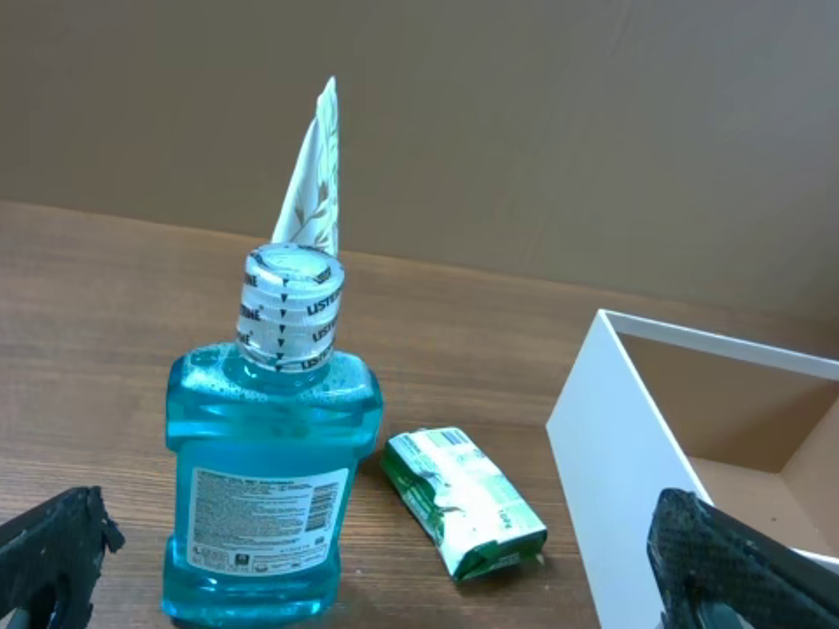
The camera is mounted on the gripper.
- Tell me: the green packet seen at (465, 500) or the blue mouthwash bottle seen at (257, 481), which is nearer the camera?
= blue mouthwash bottle
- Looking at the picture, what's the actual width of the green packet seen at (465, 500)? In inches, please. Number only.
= 2.2
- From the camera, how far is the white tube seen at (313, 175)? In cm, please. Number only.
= 25.6
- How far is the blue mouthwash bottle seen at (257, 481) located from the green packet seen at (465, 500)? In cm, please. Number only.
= 14.0
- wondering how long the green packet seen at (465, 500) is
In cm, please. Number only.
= 8.8
